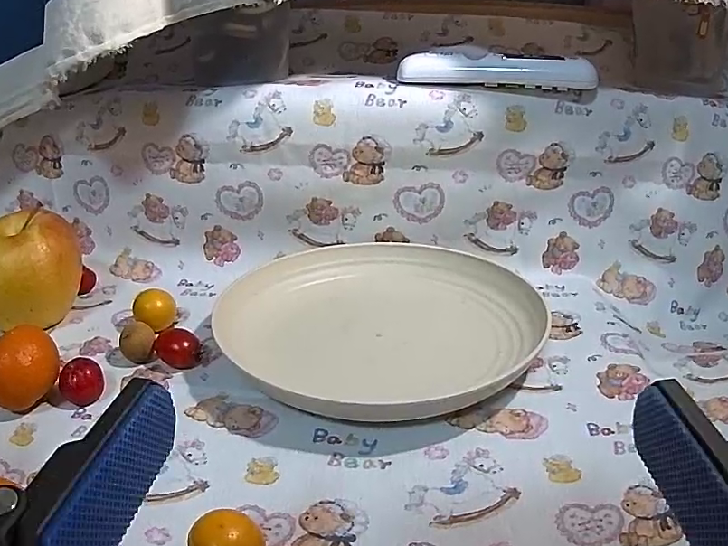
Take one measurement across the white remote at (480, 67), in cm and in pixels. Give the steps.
Real size: about 13.8 cm
Edge pixels: (399, 64), (597, 72)
Apparent size = sqrt((597 - 399)^2 + (72 - 64)^2) = 198 px
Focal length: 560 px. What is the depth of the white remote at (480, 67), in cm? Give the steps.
Depth = focal length * real size / apparent size = 560 * 13.8 / 198 = 39.0 cm
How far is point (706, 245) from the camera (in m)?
0.394
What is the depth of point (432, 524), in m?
0.195
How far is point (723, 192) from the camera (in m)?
0.387
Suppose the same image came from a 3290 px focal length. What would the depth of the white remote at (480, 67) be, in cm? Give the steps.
Depth = focal length * real size / apparent size = 3290 * 13.8 / 198 = 229.3 cm
